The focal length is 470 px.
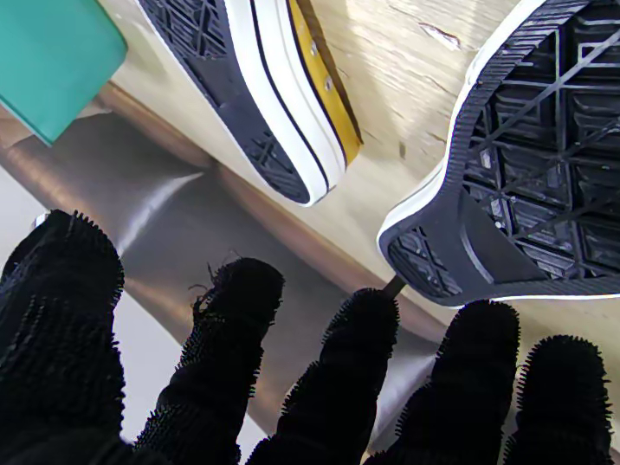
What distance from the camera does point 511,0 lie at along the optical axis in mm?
171

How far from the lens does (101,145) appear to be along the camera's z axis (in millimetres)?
696

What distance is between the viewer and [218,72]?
253 mm

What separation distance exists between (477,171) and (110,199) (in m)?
0.609

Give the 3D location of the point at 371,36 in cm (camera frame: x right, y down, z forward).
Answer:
(2.9, -9.6, 23.6)

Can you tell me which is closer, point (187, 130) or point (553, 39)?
point (553, 39)

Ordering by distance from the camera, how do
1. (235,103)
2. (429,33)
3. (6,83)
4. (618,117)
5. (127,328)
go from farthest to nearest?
(127,328)
(6,83)
(235,103)
(429,33)
(618,117)

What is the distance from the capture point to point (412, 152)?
29.5cm

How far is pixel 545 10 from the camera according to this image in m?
0.121

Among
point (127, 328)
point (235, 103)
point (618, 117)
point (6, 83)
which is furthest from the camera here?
point (127, 328)

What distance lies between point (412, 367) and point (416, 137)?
0.322m

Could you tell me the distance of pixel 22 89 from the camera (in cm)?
45.7

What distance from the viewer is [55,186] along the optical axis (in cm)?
68.0

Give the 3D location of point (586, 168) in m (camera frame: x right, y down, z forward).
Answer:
(0.074, -0.017, 0.137)

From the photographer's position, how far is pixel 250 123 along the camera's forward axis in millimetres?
275

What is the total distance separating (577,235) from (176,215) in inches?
22.03

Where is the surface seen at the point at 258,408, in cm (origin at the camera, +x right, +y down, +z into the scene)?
(-6.0, 19.8, 53.4)

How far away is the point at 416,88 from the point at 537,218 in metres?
0.108

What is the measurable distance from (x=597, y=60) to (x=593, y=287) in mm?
78

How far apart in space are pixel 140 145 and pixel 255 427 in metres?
0.430

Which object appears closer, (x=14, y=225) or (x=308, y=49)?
(x=308, y=49)

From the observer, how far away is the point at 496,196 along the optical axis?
0.171m

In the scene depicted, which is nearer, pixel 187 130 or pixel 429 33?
pixel 429 33
